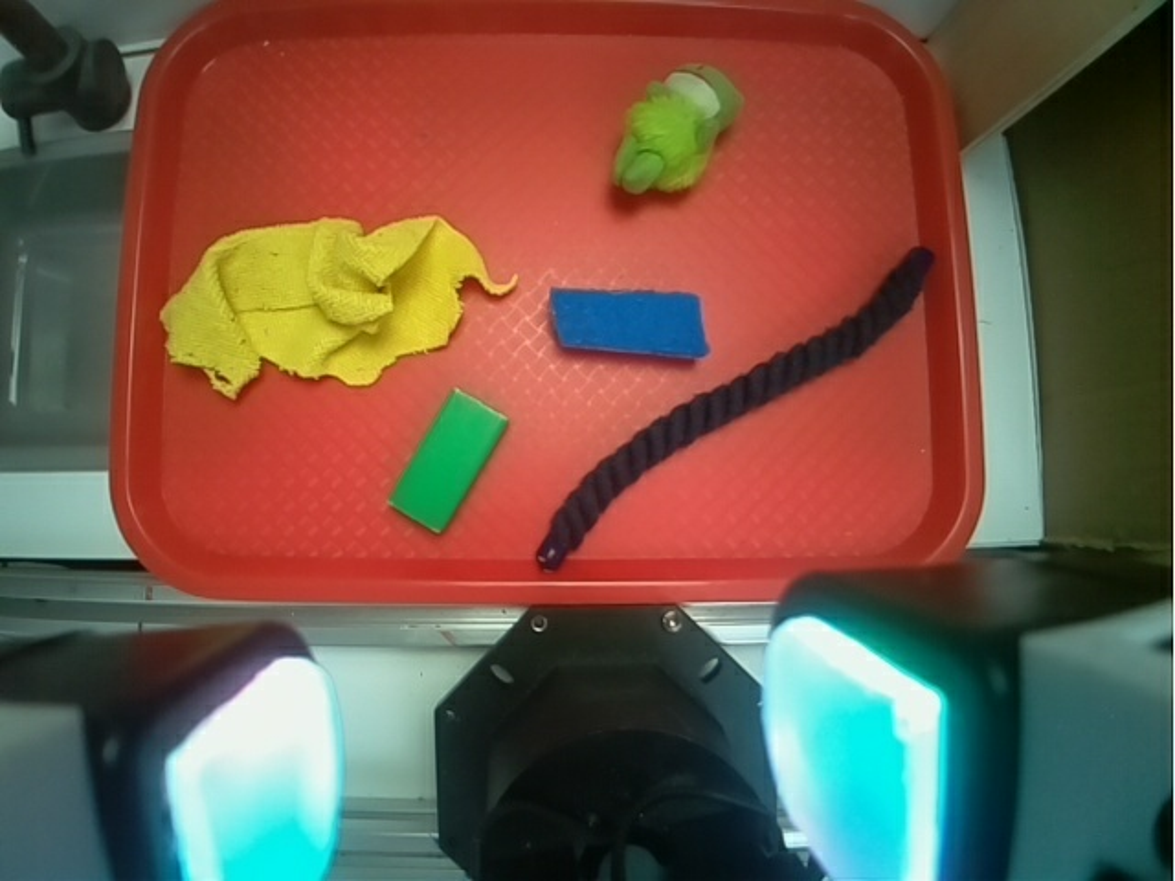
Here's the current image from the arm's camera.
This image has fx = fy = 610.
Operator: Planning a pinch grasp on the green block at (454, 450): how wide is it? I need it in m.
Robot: 0.03 meters
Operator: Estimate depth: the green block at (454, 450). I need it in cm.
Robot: 27 centimeters
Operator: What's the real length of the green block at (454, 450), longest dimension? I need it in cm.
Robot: 6 centimeters
